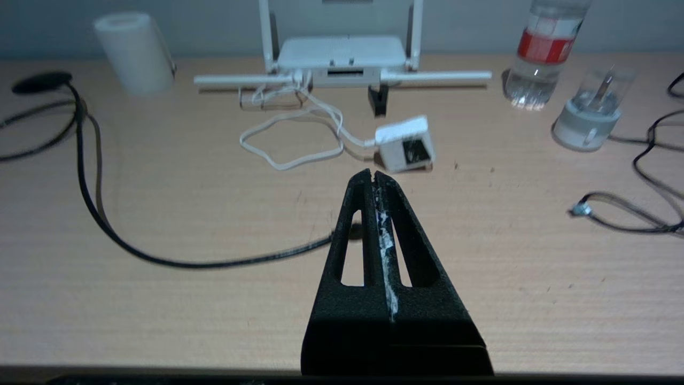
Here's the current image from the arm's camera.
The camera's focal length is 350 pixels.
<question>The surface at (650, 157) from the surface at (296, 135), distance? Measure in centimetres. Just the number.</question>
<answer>44.8</answer>
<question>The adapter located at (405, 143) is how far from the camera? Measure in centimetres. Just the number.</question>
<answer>38.8</answer>
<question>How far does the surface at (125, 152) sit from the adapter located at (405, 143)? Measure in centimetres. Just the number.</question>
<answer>36.6</answer>
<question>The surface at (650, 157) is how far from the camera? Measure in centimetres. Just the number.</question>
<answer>42.8</answer>
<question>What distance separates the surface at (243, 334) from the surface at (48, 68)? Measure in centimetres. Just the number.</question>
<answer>70.0</answer>
